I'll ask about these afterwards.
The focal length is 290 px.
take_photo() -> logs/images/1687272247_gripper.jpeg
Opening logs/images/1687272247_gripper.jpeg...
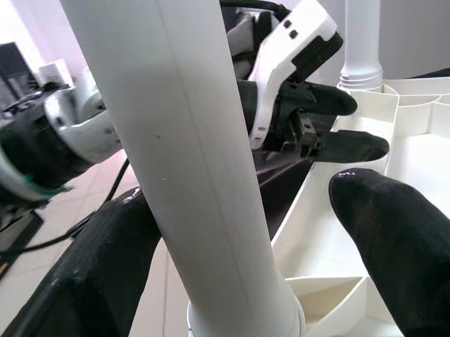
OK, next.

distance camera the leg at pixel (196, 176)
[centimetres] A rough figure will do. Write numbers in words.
seven centimetres

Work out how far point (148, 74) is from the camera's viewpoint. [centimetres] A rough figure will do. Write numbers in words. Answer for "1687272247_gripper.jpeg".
six centimetres

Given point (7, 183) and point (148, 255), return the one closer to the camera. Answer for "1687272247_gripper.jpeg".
point (148, 255)

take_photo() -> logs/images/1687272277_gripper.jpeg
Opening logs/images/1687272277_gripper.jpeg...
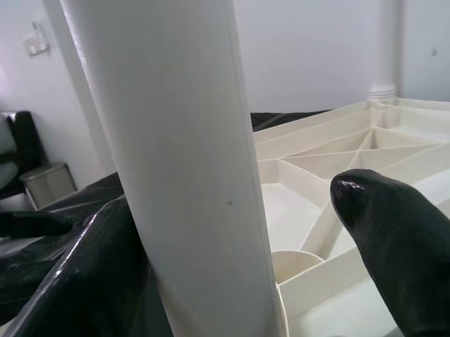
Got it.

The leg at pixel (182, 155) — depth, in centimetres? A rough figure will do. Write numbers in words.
six centimetres

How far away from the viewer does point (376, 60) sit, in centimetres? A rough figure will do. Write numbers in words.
fifty-seven centimetres

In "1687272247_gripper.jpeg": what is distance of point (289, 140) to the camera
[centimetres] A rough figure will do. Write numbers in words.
twenty centimetres

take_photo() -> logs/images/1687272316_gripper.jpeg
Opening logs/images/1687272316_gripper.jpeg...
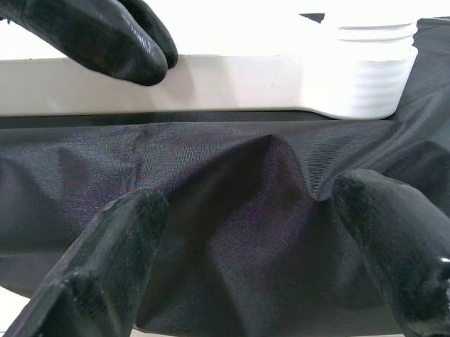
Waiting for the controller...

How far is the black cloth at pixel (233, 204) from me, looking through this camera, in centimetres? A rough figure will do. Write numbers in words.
thirteen centimetres

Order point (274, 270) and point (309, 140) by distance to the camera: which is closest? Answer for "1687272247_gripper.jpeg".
point (274, 270)

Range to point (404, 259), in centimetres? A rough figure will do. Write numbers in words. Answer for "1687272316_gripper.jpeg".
six centimetres

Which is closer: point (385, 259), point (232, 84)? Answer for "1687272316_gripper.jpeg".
point (385, 259)

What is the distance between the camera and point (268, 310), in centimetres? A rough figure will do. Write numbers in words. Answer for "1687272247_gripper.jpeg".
ten centimetres

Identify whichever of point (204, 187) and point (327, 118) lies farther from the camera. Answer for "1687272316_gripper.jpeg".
point (327, 118)

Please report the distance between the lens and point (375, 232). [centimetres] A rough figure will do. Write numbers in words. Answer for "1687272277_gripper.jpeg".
eight centimetres

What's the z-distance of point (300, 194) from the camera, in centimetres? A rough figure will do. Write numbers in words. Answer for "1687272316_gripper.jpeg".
twelve centimetres

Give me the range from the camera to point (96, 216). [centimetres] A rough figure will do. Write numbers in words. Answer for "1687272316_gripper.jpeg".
eight centimetres

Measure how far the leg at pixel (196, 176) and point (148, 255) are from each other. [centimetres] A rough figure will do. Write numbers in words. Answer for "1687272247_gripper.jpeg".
three centimetres

